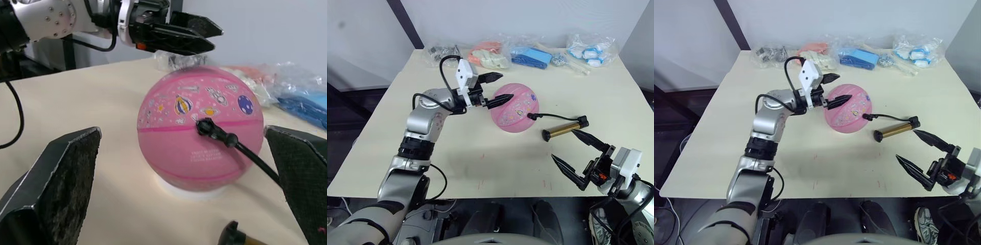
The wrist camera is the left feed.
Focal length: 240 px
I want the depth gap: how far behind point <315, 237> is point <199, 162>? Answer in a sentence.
My estimate is 8.0 inches.
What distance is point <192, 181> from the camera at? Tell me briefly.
Somewhere near 11.5 inches.
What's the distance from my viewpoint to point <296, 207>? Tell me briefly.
Close to 3.2 inches.
